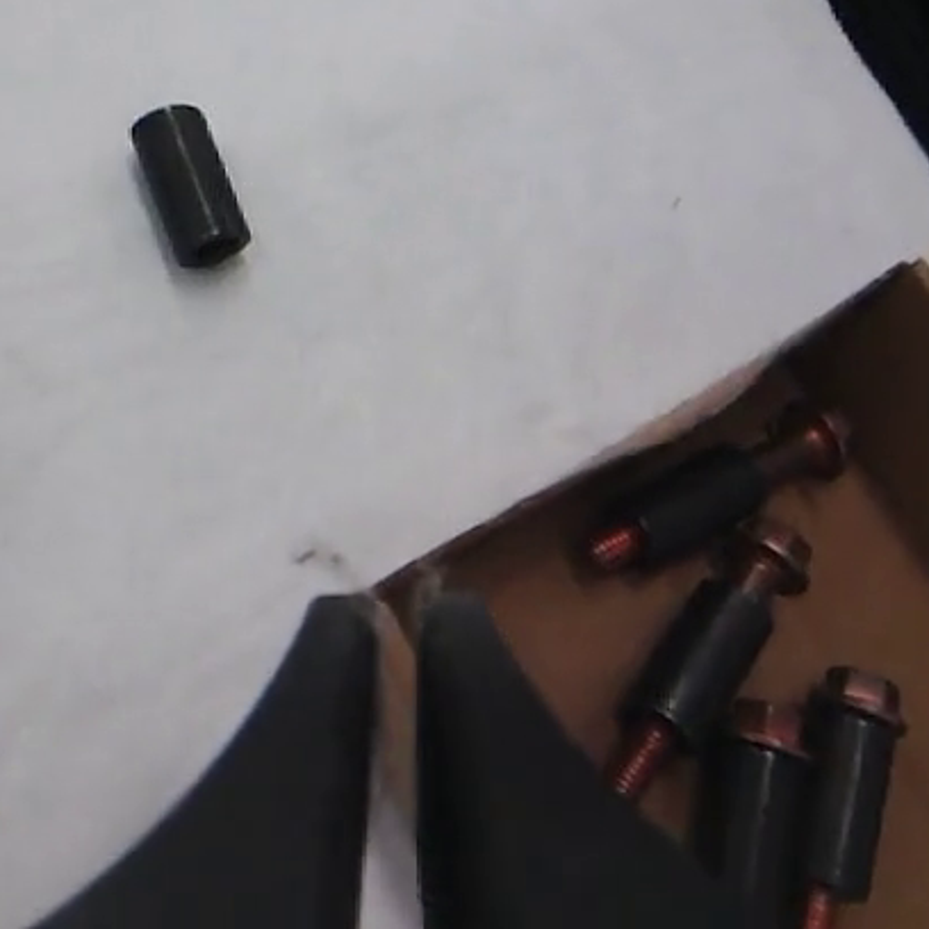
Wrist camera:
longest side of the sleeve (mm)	34
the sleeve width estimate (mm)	17
